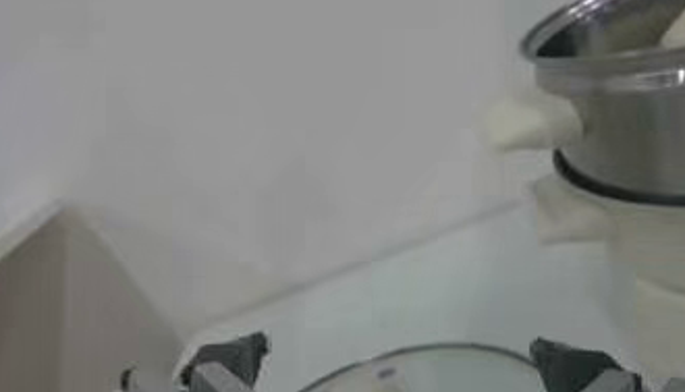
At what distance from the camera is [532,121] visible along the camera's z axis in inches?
14.13

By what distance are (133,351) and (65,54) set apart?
346mm

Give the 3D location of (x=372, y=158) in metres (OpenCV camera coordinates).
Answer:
(0.032, -0.039, 0.719)

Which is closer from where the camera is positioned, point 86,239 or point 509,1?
point 509,1

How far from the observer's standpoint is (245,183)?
73.8 cm

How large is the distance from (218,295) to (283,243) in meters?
0.100

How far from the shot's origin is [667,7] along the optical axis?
1.502ft

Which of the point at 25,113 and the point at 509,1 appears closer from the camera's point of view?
the point at 509,1

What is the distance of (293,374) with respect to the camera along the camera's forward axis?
613mm

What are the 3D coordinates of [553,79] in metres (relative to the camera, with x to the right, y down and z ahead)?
(0.111, -0.061, 0.352)

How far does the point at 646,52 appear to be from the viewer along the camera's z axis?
11.26 inches

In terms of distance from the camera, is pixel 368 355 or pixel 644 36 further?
pixel 368 355

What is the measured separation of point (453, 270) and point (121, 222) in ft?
1.206

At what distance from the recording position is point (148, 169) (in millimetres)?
740

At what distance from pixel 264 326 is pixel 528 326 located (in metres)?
0.301

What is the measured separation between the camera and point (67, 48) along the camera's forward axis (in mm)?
704

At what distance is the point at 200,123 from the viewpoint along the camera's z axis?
719 mm

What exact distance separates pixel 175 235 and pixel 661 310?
1.757 feet

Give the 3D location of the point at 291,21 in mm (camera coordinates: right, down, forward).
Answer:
(-50, -173, 678)

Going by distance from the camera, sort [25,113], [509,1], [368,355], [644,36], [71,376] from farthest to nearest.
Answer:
1. [71,376]
2. [25,113]
3. [509,1]
4. [368,355]
5. [644,36]

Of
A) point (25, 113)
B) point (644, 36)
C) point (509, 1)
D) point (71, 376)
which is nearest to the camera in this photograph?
point (644, 36)

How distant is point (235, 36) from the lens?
2.254 ft

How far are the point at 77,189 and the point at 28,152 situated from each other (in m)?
0.064
